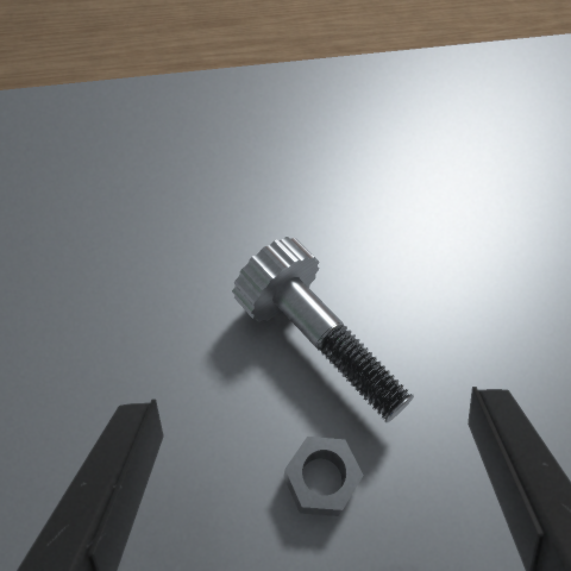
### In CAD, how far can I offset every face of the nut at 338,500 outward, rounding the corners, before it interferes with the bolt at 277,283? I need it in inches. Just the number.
0.4

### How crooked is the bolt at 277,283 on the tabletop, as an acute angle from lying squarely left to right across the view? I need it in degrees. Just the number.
51

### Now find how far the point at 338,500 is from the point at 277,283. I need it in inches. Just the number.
2.2

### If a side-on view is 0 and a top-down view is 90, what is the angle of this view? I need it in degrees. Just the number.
58

